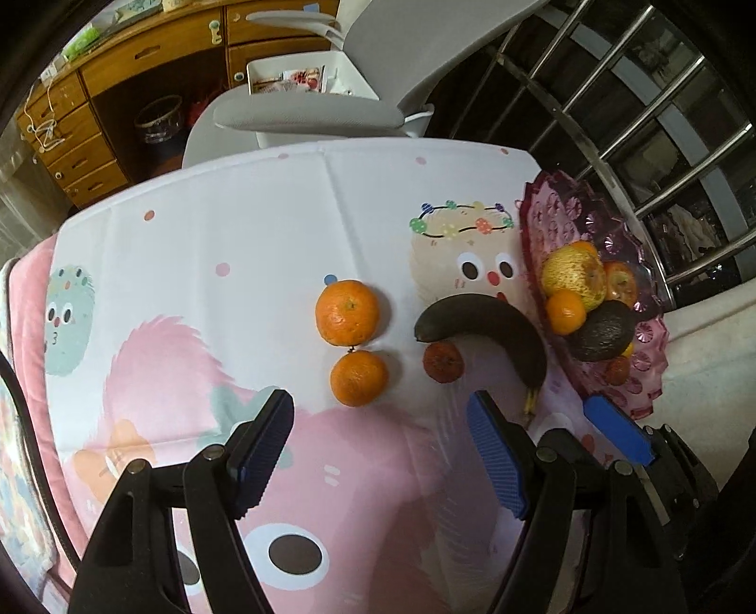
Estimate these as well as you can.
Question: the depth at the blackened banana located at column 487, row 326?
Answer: 222 mm

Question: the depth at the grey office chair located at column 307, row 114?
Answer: 253 mm

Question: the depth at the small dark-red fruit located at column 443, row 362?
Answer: 202 mm

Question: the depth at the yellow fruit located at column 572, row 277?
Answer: 217 mm

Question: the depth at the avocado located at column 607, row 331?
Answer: 207 mm

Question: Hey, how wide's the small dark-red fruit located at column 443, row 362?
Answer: 29 mm

